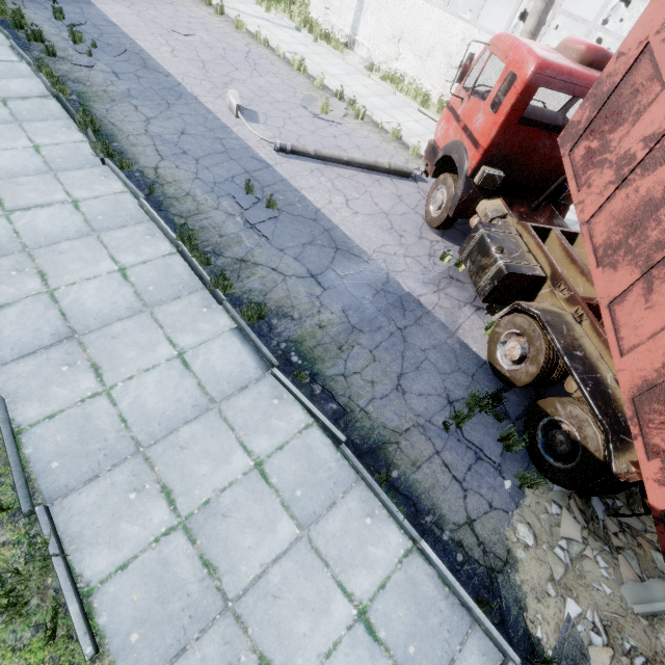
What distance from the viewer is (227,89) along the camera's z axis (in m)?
10.6

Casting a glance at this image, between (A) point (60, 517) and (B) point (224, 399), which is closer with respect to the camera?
(A) point (60, 517)

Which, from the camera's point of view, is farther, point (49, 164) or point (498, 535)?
point (49, 164)

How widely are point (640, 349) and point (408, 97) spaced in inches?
589

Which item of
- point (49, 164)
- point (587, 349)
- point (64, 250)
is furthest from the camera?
point (49, 164)

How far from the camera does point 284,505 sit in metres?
4.12

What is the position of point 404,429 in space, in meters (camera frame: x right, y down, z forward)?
(1.09, 1.46, 5.01)

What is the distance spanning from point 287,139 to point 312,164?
1.31 m

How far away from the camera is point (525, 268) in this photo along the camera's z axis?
5.80m

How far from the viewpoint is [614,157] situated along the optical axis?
13.4 ft

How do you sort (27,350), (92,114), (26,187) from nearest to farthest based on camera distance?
(27,350) < (26,187) < (92,114)

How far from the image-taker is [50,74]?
27.3ft

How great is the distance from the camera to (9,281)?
16.4ft

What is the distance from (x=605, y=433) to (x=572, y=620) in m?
2.31

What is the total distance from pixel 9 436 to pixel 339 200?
7535 mm

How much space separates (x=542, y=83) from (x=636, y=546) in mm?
7407

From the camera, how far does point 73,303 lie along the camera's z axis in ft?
16.5

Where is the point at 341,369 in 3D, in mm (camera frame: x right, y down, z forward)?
(146, 608, 5480)

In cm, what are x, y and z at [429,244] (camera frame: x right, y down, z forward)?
(240, -217, 821)

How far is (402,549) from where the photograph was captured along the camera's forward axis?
4.15 metres

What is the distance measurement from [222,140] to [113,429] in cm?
775

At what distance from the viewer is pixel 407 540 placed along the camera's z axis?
4.22 m

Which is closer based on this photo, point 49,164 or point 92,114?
point 49,164
